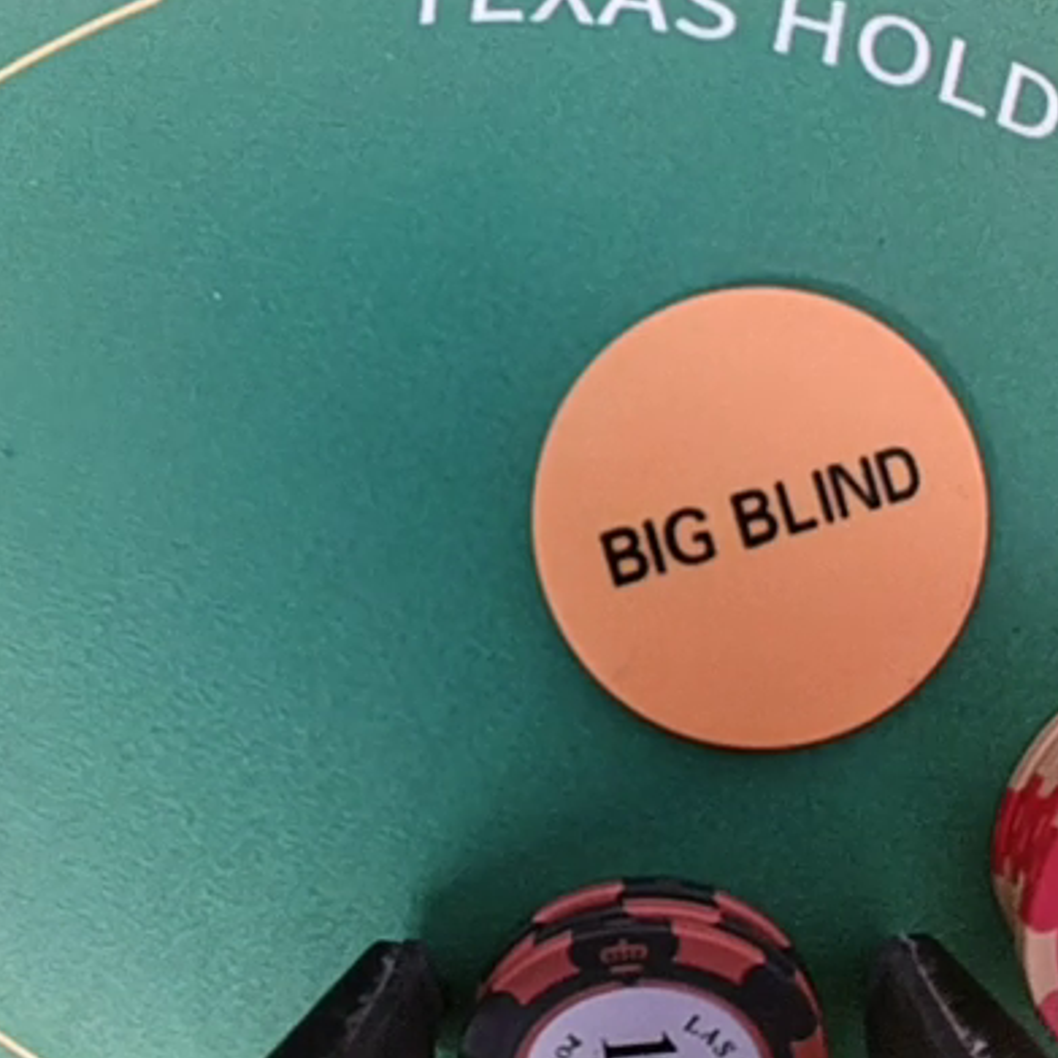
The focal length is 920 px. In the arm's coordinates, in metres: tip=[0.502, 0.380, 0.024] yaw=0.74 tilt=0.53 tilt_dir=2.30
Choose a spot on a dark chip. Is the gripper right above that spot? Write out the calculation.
Dark chip: at (642, 1026)
Going straight down, the gripper lands at: (650, 991)
Offset right in the picture ≈ -0.001 m
Offset up in the picture ≈ 0.001 m
Picture right, in the arm's axes = (cos(yaw), sin(yaw)) = (cos(0.74), sin(0.74)) = (0.738, 0.674)
Picture up, in the arm's axes = (-sin(yaw), cos(yaw)) = (-0.674, 0.738)
Move = offset right · picture right + offset up · picture up = -0.001 · (0.738, 0.674) + 0.001 · (-0.674, 0.738) = (-0.001, 0.000) m
Goal = tip + move = (0.502, 0.380) + (-0.001, 0.000) = (0.501, 0.380) m
Length of the move = √((-0.001)² + 0.000²) = 0.001 m
Lined up (within 0.02 m)? 0.001 < 0.02, so yes
